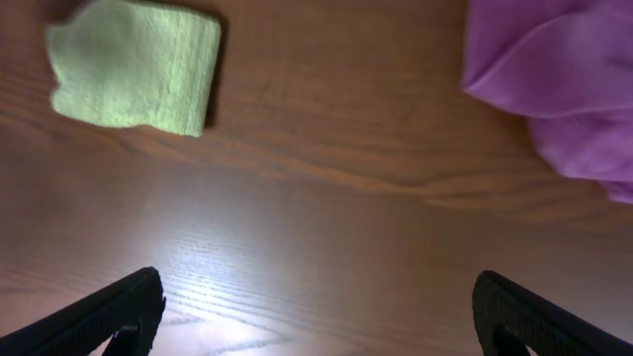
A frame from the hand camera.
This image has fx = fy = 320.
Distance from the fingertips to the green cloth seen at (133,50): 0.332 metres.
The distance separating the purple cloth seen at (550,45) from the fingertips is 0.320 metres.
